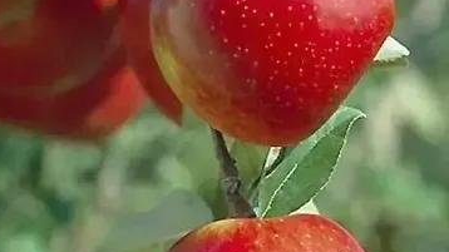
Hey, how wide's the apple stem located at (231, 179)?
0.006 metres.
Report the depth value at the apple stem located at (231, 179).
[A] 1.291 metres
[B] 0.690 metres
[B]
distance camera the red apple located at (269, 16)
[A] 2.132 metres
[B] 0.356 metres
[C] 0.646 metres
[D] 1.174 metres
[C]
